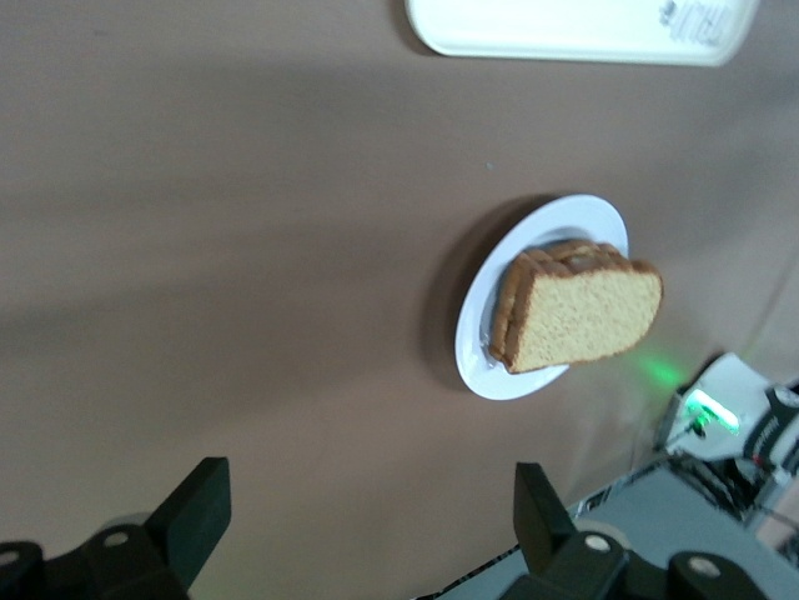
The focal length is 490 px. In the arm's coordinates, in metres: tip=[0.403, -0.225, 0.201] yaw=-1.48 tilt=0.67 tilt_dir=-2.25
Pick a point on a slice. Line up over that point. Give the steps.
Slice: at (587, 311)
Where the gripper would land: (231, 264)
Error right in the image ≈ 0.280 m
Error up in the image ≈ -0.090 m
Image right, in the arm's axes = (cos(yaw), sin(yaw)) = (cos(-1.48), sin(-1.48)) = (0.091, -0.996)
Image up, in the arm's axes = (-sin(yaw), cos(yaw)) = (0.996, 0.091)
Move = error right × image right + error up × image up = 0.280 × (0.091, -0.996) + (-0.090) × (0.996, 0.091) = (-0.064, -0.287) m
Target = tip + move = (0.403, -0.225) + (-0.064, -0.287) = (0.339, -0.512) m
Length of the move = √((-0.064)² + (-0.287)²) = 0.294 m
Lined up to begin with (within 0.02 m)? 0.294 ≥ 0.02, so no
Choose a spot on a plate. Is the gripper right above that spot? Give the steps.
Plate: at (482, 364)
Where the gripper would land: (231, 264)
Error right in the image ≈ 0.203 m
Error up in the image ≈ -0.148 m
Image right, in the arm's axes = (cos(yaw), sin(yaw)) = (cos(-1.48), sin(-1.48)) = (0.091, -0.996)
Image up, in the arm's axes = (-sin(yaw), cos(yaw)) = (0.996, 0.091)
Move = error right × image right + error up × image up = 0.203 × (0.091, -0.996) + (-0.148) × (0.996, 0.091) = (-0.129, -0.216) m
Target = tip + move = (0.403, -0.225) + (-0.129, -0.216) = (0.274, -0.441) m
Length of the move = √((-0.129)² + (-0.216)²) = 0.252 m
Lined up (within 0.02 m)? 0.252 ≥ 0.02, so no
